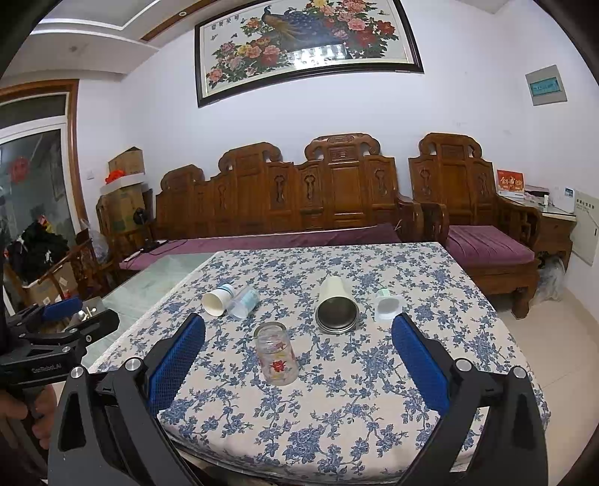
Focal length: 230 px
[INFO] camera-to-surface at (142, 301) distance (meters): 0.7
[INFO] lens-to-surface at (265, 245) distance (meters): 1.4
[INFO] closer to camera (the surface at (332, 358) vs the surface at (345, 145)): surface at (332, 358)
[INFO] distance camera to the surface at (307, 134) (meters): 1.5
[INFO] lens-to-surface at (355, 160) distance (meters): 1.5
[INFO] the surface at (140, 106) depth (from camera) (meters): 1.7
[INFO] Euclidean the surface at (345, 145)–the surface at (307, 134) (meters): 0.3
